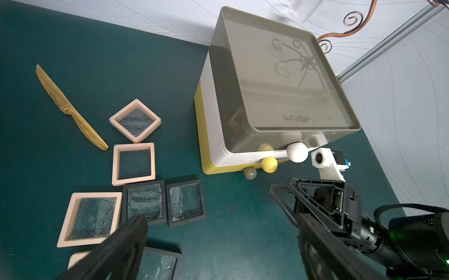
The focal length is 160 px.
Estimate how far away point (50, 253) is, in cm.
22.6
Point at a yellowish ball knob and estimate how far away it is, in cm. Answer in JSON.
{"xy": [269, 161], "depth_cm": 27.1}
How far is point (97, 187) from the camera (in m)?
0.27
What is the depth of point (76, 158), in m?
0.28
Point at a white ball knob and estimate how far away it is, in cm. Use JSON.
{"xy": [297, 149], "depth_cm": 21.3}
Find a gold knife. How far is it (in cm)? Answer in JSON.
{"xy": [50, 86], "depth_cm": 30.5}
